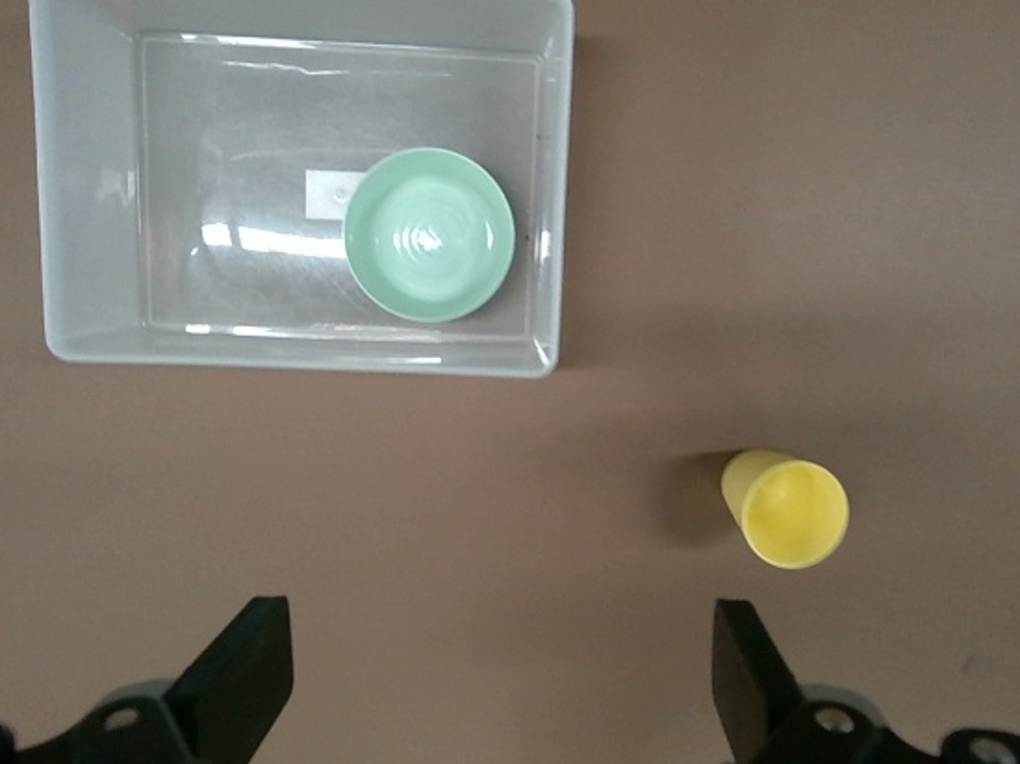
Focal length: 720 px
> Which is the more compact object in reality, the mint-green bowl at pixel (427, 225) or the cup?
The cup.
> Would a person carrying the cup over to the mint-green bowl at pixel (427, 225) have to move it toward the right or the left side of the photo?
Left.
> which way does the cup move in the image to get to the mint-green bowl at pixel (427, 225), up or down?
Up.
